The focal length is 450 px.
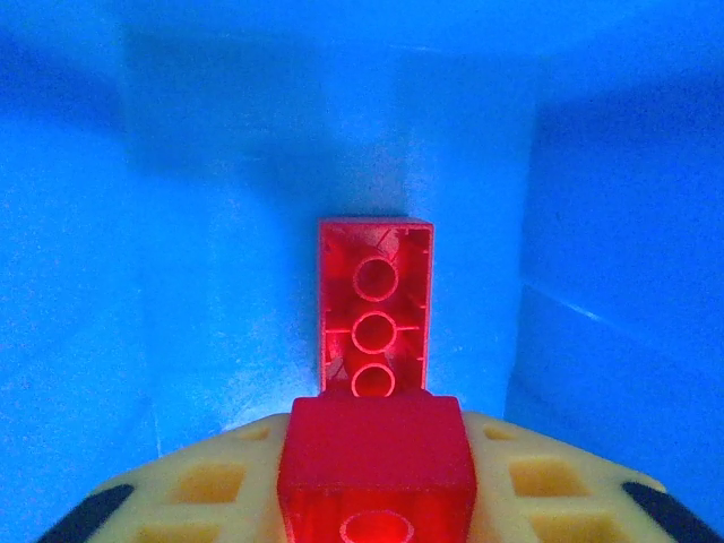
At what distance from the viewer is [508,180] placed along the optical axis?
0.146 m

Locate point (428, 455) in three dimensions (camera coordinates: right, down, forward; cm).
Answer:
(1.0, 3.0, 7.3)

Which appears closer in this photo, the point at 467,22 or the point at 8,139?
the point at 8,139

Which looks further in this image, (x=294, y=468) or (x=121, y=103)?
(x=121, y=103)

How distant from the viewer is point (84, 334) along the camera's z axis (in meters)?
0.109

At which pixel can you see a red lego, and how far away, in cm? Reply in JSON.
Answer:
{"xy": [375, 470], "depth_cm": 7.1}

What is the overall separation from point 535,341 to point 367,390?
0.193 ft

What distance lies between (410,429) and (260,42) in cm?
11.1

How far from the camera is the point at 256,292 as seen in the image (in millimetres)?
143

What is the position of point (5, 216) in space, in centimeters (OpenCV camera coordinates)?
(-6.8, -1.0, 8.2)

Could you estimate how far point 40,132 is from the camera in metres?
0.091

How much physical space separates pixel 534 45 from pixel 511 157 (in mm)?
34

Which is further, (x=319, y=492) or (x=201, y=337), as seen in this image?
(x=201, y=337)

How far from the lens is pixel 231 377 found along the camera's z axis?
14.8cm

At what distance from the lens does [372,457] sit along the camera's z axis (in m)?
0.073

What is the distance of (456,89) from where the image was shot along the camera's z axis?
0.138 m

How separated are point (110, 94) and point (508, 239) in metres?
0.126

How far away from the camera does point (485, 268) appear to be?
153 mm
